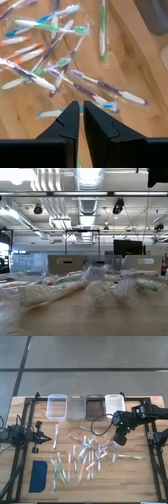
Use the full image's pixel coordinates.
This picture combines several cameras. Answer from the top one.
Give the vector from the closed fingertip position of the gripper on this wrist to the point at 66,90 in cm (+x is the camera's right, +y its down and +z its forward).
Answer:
(-4.1, -0.3, 23.9)

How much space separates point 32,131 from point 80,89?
0.155m

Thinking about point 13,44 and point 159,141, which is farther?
point 13,44

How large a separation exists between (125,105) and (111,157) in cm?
29.8

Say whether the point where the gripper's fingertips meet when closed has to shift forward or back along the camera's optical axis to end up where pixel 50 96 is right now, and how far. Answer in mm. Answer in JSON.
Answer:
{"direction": "forward", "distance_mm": 241}

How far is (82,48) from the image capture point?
34.7 centimetres

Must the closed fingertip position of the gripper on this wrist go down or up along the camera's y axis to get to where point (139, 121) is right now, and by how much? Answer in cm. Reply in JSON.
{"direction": "down", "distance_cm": 6.5}

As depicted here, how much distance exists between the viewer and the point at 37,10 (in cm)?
34.6

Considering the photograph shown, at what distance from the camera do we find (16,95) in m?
0.354

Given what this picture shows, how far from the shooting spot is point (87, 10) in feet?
1.131

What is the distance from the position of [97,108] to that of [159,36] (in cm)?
31.9

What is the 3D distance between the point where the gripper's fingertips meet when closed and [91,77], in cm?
23.9

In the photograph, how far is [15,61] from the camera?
0.344 metres

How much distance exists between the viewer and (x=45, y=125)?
35.4cm

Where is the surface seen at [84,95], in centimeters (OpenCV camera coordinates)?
(0.1, 2.6, 34.6)

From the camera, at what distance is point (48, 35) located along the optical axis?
1.125ft

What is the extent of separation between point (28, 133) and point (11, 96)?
0.101 meters

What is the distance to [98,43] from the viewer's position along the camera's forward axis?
0.346 meters

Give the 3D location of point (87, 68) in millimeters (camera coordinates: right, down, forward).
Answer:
(8, -36, 347)

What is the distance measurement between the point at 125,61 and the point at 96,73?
0.227ft

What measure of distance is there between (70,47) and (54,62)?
0.049 meters

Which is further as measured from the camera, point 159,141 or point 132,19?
point 132,19

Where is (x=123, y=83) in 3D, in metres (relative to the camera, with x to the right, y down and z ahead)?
(0.086, -0.002, 0.346)

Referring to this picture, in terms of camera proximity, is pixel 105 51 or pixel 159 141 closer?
pixel 159 141

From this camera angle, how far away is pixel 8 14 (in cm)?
34.7
